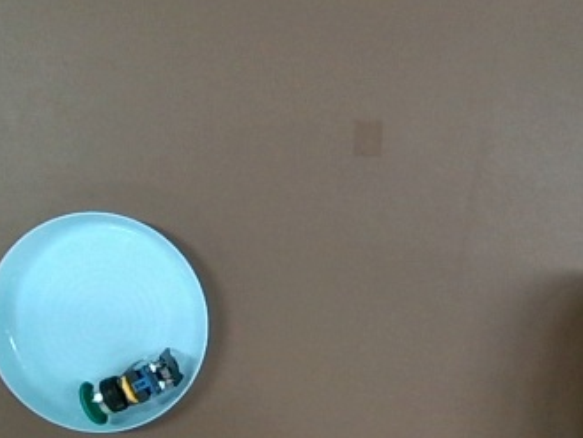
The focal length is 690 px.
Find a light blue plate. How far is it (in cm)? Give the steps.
Pixel: (93, 291)
Opposite edges: (96, 213), (96, 431)
Span in the image = 431 − 213 = 218 px
Real span ≈ 18.2 cm
Depth = focal length × real span / span in the image = 690 × 18.2 / 218 = 57.6 cm
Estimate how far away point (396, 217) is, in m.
0.58
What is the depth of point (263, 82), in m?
0.57
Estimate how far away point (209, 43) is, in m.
0.56
